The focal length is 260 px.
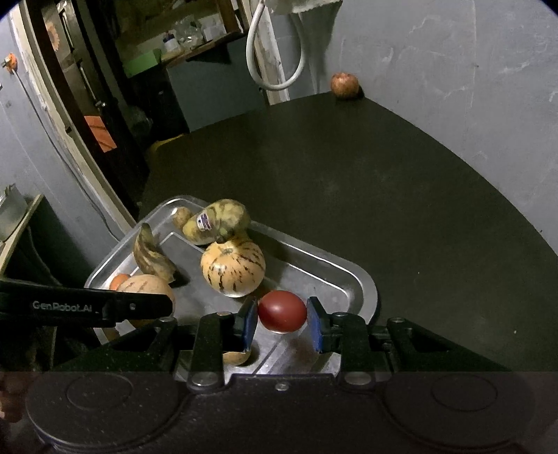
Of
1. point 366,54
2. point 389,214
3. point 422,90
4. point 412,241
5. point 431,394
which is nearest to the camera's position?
point 431,394

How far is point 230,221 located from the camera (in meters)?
0.19

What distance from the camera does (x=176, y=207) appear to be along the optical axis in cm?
34.3

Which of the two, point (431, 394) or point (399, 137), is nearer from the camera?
point (431, 394)

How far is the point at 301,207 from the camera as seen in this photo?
299 millimetres

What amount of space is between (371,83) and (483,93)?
0.956ft

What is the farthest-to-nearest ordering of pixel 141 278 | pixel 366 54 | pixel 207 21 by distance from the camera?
1. pixel 207 21
2. pixel 366 54
3. pixel 141 278

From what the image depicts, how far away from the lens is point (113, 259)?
0.957 feet

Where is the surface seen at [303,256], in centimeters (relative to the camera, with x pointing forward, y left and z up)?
(23.6, -1.9, -1.5)

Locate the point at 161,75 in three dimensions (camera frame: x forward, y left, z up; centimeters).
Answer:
(150.7, 90.4, 121.8)

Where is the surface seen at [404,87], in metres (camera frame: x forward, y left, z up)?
(0.365, -0.211, 0.266)

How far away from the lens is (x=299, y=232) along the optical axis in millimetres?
275

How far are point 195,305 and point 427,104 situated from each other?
431mm

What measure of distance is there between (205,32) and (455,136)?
6.333 ft

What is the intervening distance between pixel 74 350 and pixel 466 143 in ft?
5.15

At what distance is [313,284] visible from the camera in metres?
0.23

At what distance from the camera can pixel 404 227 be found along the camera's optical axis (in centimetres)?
25.1

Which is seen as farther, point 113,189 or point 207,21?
point 207,21

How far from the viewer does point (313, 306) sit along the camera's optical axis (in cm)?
12.4

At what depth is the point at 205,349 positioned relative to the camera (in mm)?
70

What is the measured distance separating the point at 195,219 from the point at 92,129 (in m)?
1.59

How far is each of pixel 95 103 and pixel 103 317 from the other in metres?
1.63

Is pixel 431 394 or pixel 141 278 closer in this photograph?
pixel 431 394
